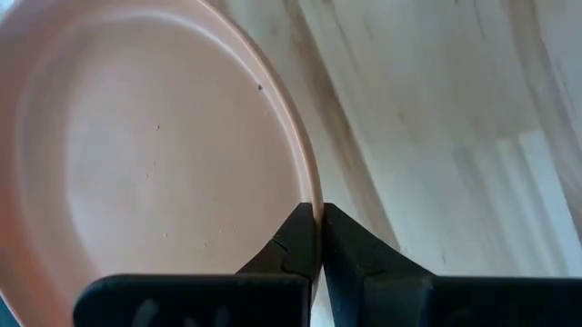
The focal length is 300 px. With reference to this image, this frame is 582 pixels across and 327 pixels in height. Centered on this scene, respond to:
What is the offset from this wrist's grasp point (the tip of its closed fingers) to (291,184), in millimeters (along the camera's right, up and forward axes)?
(-11, 12, 4)

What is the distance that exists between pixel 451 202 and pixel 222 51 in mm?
146

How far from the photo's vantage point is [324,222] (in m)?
0.090

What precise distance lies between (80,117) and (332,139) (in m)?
0.139

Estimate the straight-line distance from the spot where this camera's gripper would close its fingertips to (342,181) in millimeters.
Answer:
90

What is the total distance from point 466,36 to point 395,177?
82 mm

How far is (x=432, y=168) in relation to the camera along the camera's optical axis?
0.549 ft

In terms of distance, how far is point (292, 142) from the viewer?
0.106 meters

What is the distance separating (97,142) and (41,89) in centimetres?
3.8

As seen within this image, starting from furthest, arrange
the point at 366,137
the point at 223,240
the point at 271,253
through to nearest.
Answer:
the point at 366,137 > the point at 223,240 > the point at 271,253

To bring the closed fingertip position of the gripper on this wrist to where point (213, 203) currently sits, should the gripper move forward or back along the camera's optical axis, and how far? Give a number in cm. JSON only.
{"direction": "forward", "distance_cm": 2.0}

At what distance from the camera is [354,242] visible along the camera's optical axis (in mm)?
74

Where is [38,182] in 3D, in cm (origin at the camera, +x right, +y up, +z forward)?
(-13.7, -0.9, 15.7)

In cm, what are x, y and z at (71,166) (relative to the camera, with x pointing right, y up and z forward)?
(-11.6, 0.0, 15.3)

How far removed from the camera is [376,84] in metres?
0.167

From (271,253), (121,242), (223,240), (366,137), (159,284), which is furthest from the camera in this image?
(366,137)

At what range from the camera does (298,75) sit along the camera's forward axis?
7.37 inches

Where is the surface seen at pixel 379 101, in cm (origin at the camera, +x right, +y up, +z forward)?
(5.0, 3.7, 16.9)

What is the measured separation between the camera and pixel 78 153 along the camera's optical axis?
0.150 m

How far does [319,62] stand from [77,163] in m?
0.144

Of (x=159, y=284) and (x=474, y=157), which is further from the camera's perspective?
(x=474, y=157)

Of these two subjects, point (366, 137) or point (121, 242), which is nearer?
point (121, 242)

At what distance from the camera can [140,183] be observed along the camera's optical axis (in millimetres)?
141

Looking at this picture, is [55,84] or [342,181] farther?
[342,181]

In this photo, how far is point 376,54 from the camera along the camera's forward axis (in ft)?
0.533

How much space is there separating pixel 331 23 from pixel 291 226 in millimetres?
132

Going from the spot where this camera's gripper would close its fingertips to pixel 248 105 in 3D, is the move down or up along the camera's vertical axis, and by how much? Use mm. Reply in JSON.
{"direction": "up", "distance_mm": 42}
